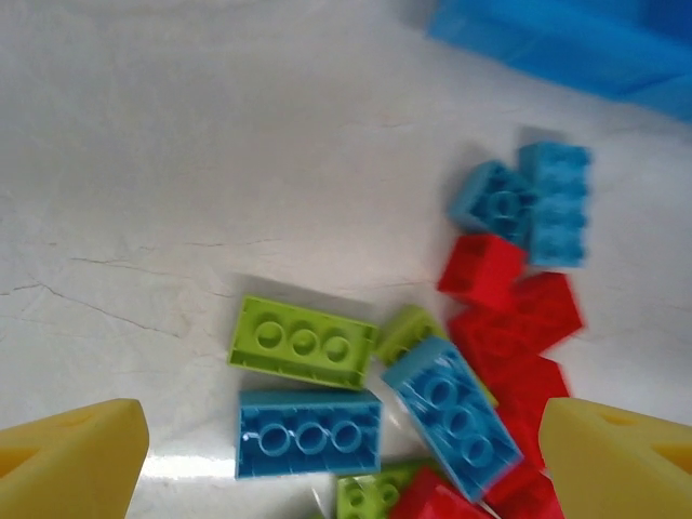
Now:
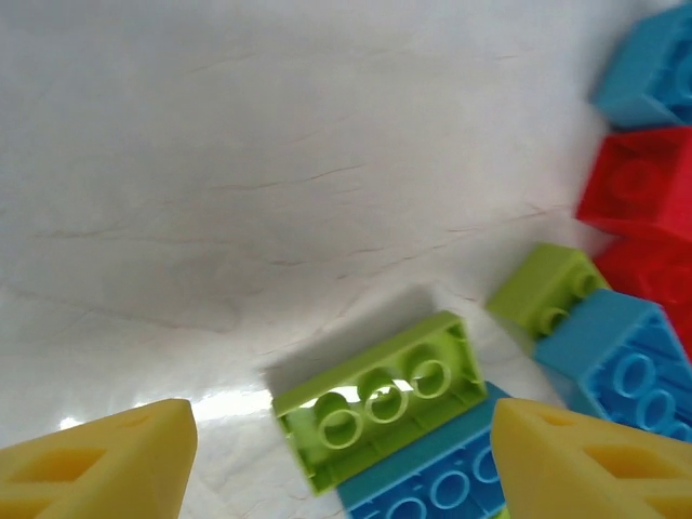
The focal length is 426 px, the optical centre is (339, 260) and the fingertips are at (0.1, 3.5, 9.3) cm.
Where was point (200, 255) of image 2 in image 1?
[170, 284]
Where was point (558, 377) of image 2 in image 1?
[391, 389]
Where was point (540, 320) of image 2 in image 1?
[390, 352]
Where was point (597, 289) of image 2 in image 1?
[432, 336]
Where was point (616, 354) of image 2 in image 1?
[423, 374]
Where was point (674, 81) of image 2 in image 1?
[486, 205]
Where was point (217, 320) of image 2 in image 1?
[174, 328]
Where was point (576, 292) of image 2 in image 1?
[418, 337]
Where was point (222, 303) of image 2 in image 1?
[179, 317]
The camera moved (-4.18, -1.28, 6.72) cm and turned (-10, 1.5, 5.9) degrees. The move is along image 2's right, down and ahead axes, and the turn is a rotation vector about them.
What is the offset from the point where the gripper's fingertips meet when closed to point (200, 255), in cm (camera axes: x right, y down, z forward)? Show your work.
Same point in image 1: (170, 284)
Lens distortion: small
Corrected for the turn = (170, 284) rotated by (10, -1.5, -5.9) degrees = (156, 228)
Disparity in x = 156 - 200 = -44 px
Pixels from centre = 156 - 339 = -183 px
Depth = (focal length · move right - pixels from centre · move ahead) / disparity = (426 · (-4.18) - (-183) · 6.72) / (-44) = (-1780.68 - (-1229.76)) / (-44) = -550.92 / (-44) = 12.5 cm
Right of the camera = (x - centre x) · depth / focal length = (200 - 339) · 12.5 / 426 = -4.1 cm
Down from the camera = (y - centre y) · depth / focal length = (255 - 260) · 12.5 / 426 = -0.1 cm
From the fingertips = (right, down, depth) - fingertips = (-4.1, -0.1, 12.5) - (0.1, 3.5, 9.3) = (-4.2, -3.6, 3.2) cm
Is that point where the fingertips would close? no
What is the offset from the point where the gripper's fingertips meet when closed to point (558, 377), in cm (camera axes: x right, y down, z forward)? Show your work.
Same point in image 1: (391, 389)
Lens distortion: small
Corrected for the turn = (391, 389) rotated by (10, -1.5, -5.9) degrees = (387, 306)
Disparity in x = 387 - 558 = -171 px
Pixels from centre = 387 - 339 = 48 px
Depth = (focal length · move right - pixels from centre · move ahead) / disparity = (426 · (-4.18) - 48 · 6.72) / (-171) = (-1780.68 - 322.56) / (-171) = -2103.24 / (-171) = 12.3 cm
Right of the camera = (x - centre x) · depth / focal length = (558 - 339) · 12.3 / 426 = 6.3 cm
Down from the camera = (y - centre y) · depth / focal length = (377 - 260) · 12.3 / 426 = 3.4 cm
From the fingertips = (right, down, depth) - fingertips = (6.3, 3.4, 12.3) - (0.1, 3.5, 9.3) = (6.2, -0.1, 3.0) cm
Is that point where the fingertips would close? no
